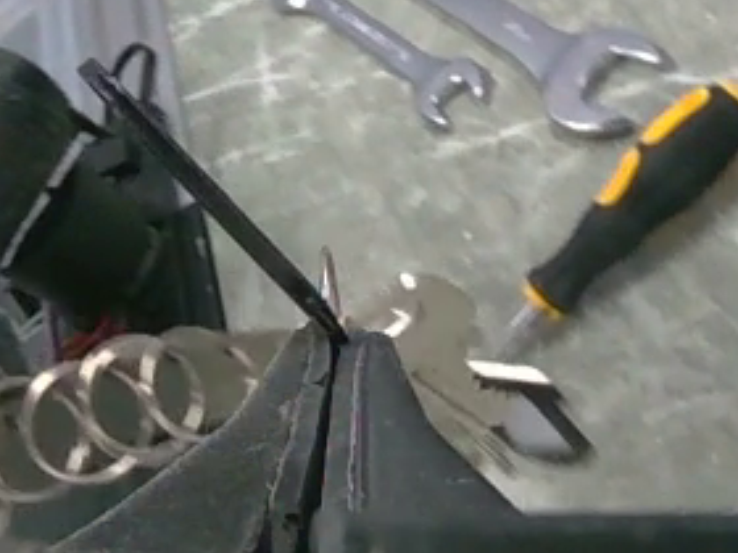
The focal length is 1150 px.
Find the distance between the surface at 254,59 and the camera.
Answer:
roughly 58.5 cm
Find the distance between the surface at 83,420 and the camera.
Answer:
roughly 21.4 cm
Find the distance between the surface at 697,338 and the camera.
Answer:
roughly 38.2 cm
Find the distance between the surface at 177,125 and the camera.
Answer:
roughly 59.4 cm
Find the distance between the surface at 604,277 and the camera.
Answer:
roughly 41.2 cm
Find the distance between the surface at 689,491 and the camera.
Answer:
roughly 36.1 cm
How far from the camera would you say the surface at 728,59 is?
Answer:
roughly 42.4 cm
